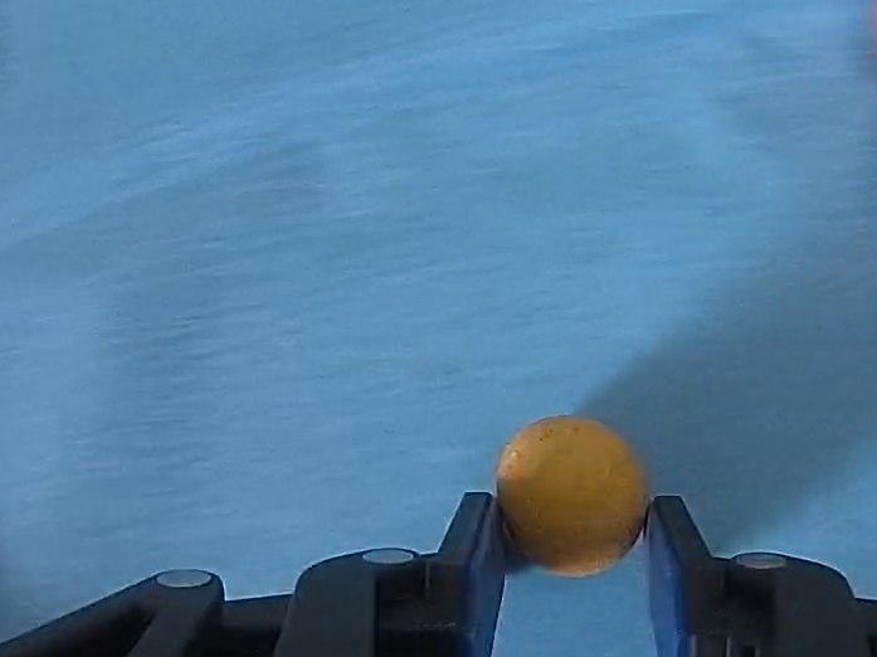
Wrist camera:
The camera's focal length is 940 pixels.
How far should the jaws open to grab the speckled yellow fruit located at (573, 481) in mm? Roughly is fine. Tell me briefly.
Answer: 22 mm wide.
